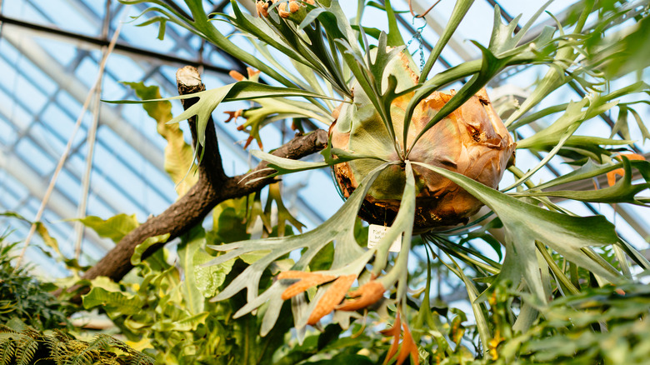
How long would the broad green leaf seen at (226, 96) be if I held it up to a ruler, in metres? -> The real-world length of the broad green leaf seen at (226, 96) comes to approximately 0.58 meters.
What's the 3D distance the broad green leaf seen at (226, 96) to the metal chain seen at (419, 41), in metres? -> The estimated distance from the metal chain seen at (419, 41) to the broad green leaf seen at (226, 96) is 0.71 meters.
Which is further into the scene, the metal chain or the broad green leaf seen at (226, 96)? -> Measured from the camera, the farther of the metal chain and the broad green leaf seen at (226, 96) is the metal chain.
